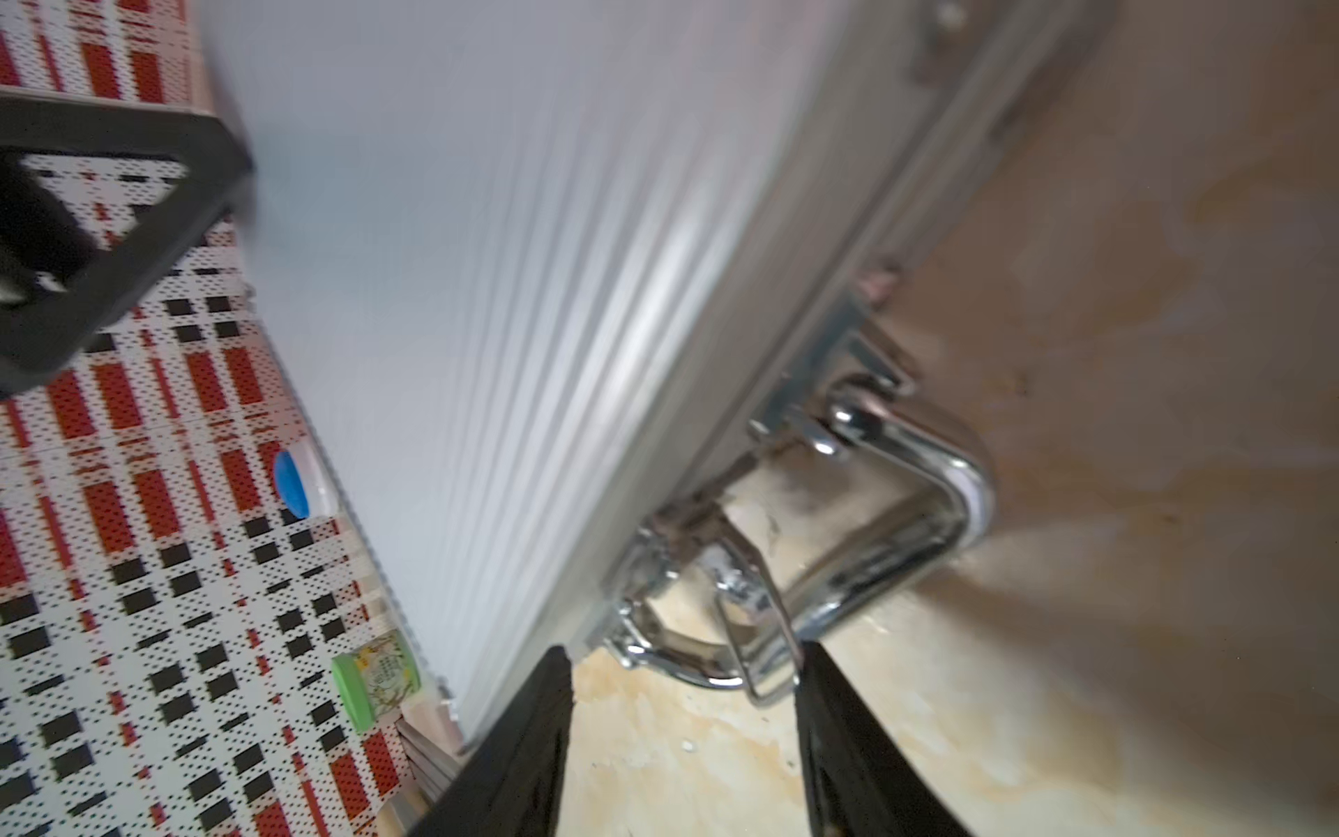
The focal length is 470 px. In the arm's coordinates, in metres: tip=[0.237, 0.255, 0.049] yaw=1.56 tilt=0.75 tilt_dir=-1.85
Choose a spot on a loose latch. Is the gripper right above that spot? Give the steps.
Loose latch: at (757, 637)
Where the gripper would land: (772, 588)
Offset right in the image ≈ 0.000 m
Offset up in the image ≈ -0.010 m
Image right, in the arm's axes = (cos(yaw), sin(yaw)) = (cos(1.56), sin(1.56)) = (0.011, 1.000)
Image up, in the arm's axes = (-sin(yaw), cos(yaw)) = (-1.000, 0.011)
Move = offset right · image right + offset up · image up = 0.000 · (0.011, 1.000) + (-0.010) · (-1.000, 0.011) = (0.010, 0.000) m
Goal = tip + move = (0.237, 0.255) + (0.010, 0.000) = (0.247, 0.255) m
Length of the move = √(0.010² + 0.000²) = 0.010 m
Lined up (within 0.02 m)? 0.010 < 0.02, so yes
